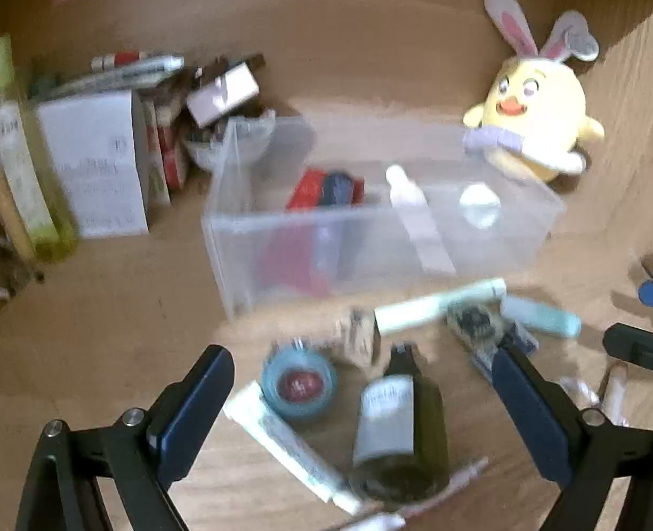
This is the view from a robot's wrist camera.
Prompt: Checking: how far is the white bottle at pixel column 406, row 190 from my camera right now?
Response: It's about 0.306 m away.

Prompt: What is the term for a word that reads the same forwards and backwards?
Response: A palindrome.

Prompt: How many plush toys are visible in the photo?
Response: There is one plush toy visible.

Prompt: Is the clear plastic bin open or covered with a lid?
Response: The clear plastic bin is open.

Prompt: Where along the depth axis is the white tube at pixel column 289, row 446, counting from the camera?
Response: Roughly 0.143 m from the viewpoint.

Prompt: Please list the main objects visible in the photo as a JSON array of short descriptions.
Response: ["clear plastic bin", "yellow plush toy with bunny ears", "dark bottle with a pale label", "round blue container", "pale green tube", "light blue tube", "white tube", "white bottle", "red item", "white box", "tall yellow-green bottle", "black gripper fingers"]

